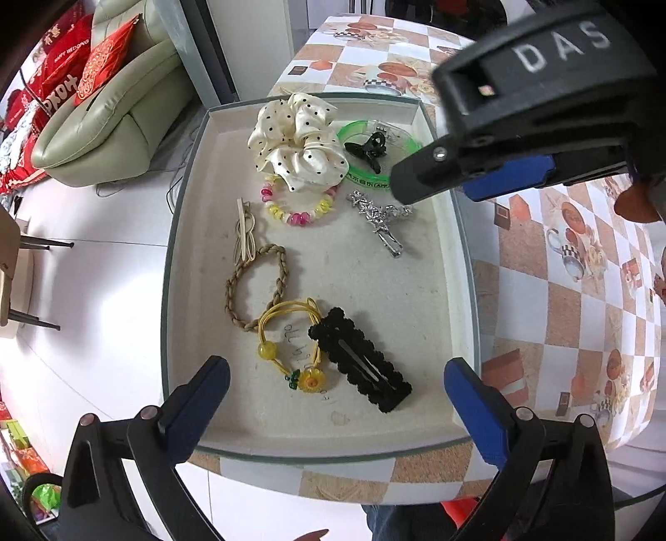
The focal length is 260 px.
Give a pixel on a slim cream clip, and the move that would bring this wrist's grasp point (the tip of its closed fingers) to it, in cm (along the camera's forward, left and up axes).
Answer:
[243,237], offset (5.7, 7.1, 7.1)

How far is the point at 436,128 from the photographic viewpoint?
0.232 metres

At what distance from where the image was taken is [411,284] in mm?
190

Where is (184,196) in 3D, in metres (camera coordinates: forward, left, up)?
(0.173, 0.123, 0.072)

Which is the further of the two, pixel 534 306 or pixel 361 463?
pixel 534 306

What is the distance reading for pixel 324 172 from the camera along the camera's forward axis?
175 mm

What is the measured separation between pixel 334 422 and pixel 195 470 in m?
0.897

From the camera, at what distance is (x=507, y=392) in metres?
0.175

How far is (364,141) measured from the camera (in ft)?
0.702

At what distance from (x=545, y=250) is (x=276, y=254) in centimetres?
26.5

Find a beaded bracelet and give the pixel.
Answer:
(296,212)

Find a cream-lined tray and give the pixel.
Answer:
(399,291)

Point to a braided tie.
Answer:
[253,286]

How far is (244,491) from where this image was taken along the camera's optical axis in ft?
2.086

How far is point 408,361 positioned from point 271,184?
18.0cm

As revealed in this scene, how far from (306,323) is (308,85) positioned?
0.914 ft

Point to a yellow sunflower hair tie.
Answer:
(291, 333)

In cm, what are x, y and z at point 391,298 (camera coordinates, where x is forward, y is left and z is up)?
(18.7, -4.1, -1.0)

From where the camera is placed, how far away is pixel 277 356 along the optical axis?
0.174m

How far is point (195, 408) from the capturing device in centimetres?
7.5

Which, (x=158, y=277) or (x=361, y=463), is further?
(x=158, y=277)

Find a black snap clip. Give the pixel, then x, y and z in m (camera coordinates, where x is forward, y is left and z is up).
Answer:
(360, 359), at (0.169, -0.017, -0.051)

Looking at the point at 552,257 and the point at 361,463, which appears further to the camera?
the point at 552,257
